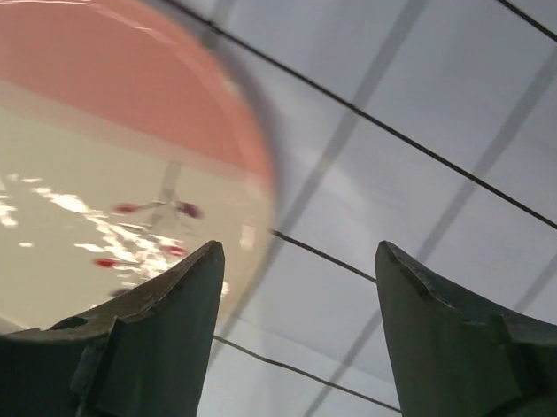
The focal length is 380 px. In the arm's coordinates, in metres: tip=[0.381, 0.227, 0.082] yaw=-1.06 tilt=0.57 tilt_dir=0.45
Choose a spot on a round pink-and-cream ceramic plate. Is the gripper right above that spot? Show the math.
Round pink-and-cream ceramic plate: at (98, 168)
Where the gripper would land: (295, 195)
Gap right in the picture ≈ -0.104 m
Gap up in the picture ≈ 0.017 m
Picture right, in the arm's axes = (cos(yaw), sin(yaw)) = (cos(-1.06), sin(-1.06)) = (0.489, -0.872)
Picture up, in the arm's axes = (-sin(yaw), cos(yaw)) = (0.872, 0.489)
Move = gap right × picture right + gap up × picture up = -0.104 × (0.489, -0.872) + 0.017 × (0.872, 0.489) = (-0.036, 0.099) m
New position = tip + move = (0.381, 0.227) + (-0.036, 0.099) = (0.345, 0.326) m
Length of the move = √((-0.036)² + 0.099²) = 0.105 m
Lined up (within 0.02 m)? 0.105 ≥ 0.02, so no
